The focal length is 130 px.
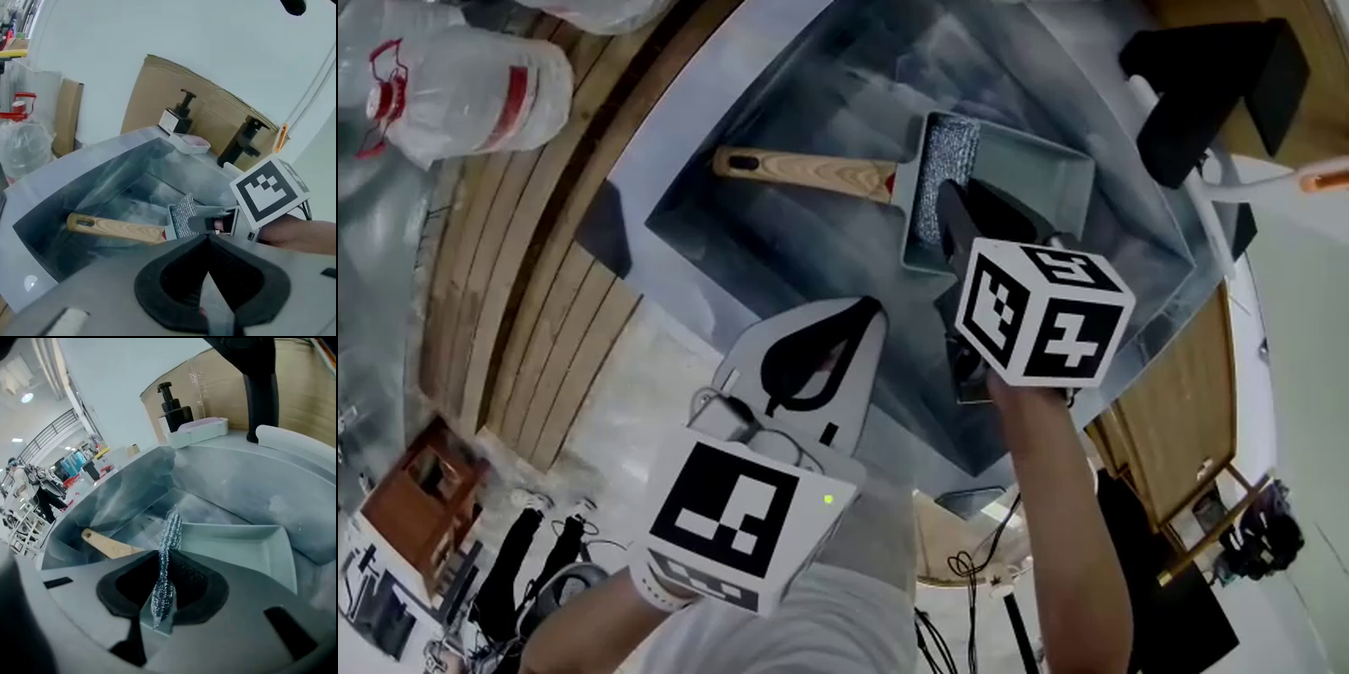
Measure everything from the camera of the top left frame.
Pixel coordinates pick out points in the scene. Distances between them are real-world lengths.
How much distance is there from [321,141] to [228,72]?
20.51 inches

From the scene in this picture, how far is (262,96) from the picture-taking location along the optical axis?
321mm

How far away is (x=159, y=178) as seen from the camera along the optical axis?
0.419 metres

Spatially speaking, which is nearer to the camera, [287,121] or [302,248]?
[302,248]

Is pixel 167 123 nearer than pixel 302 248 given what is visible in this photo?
No

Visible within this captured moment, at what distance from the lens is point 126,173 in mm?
303

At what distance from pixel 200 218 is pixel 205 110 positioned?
0.363 meters

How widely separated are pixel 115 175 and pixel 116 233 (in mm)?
112

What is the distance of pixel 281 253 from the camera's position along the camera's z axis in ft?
0.157

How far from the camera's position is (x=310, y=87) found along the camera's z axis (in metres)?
0.224

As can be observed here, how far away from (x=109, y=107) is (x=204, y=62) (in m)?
0.458

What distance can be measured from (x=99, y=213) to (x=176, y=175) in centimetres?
22.7

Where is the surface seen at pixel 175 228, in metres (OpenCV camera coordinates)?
(0.012, 0.125, 0.253)

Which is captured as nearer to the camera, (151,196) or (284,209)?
(284,209)

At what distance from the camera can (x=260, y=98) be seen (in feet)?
1.077

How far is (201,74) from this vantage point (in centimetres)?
38.0

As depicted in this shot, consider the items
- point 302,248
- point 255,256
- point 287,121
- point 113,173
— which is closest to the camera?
point 255,256

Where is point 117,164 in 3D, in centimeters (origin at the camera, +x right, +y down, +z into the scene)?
(-9.5, -0.8, 24.3)

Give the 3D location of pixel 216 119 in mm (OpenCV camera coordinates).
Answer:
(159, -169, 402)

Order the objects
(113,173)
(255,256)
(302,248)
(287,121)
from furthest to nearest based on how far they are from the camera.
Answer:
(287,121)
(113,173)
(302,248)
(255,256)

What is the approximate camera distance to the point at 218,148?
0.433 metres

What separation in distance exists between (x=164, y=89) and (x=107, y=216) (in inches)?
17.37

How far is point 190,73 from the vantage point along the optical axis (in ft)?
1.261
